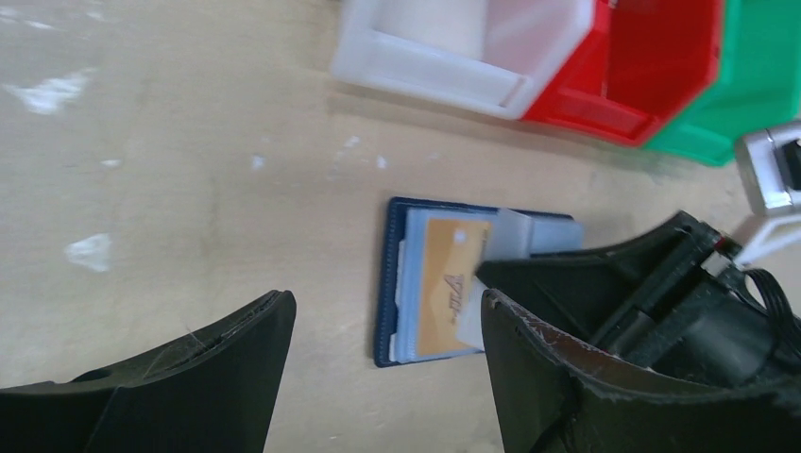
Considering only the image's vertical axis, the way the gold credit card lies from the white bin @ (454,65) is down.
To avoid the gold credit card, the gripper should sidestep left.
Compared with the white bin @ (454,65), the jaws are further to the left in the image.
